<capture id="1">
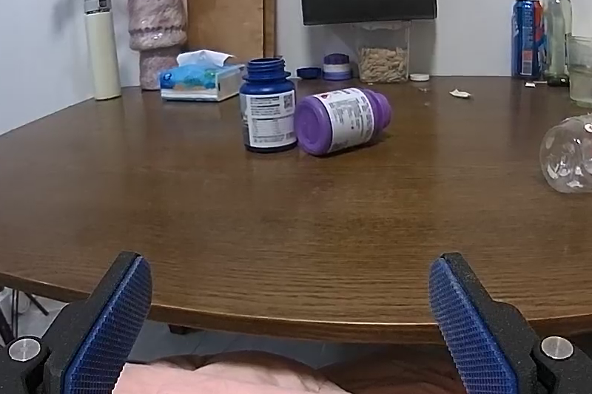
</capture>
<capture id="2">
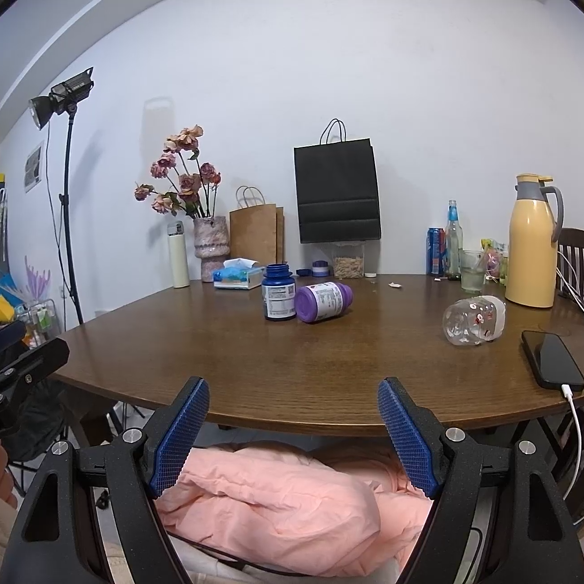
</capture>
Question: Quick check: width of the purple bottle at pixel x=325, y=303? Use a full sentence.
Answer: The purple bottle at pixel x=325, y=303 measures 64 millimetres across.

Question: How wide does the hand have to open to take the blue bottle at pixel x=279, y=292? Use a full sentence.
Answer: The estimated width of the blue bottle at pixel x=279, y=292 is 60 millimetres.

